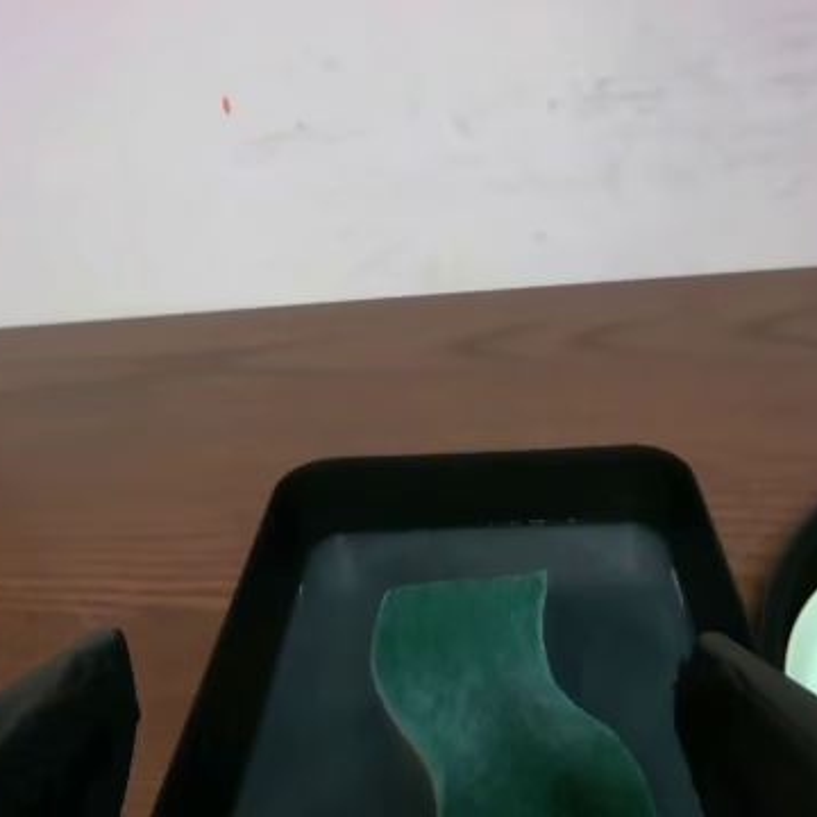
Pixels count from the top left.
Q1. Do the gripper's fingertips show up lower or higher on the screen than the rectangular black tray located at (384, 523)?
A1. The gripper's fingertips are lower in the picture.

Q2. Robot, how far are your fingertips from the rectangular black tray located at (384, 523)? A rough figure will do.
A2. The rectangular black tray is located 275 mm from the end effector's fingertips.

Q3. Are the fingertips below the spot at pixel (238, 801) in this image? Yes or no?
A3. No.

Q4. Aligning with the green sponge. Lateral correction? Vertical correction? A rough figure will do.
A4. The horizontal and vertical correction to target the green sponge is 36 mm right and 124 mm down.

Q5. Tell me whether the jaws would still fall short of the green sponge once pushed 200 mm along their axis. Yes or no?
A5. No

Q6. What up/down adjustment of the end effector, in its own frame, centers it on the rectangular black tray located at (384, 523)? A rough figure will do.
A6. In the gripper's frame, the vertical correction needed to align with the rectangular black tray located at (384, 523) is 141 mm down.

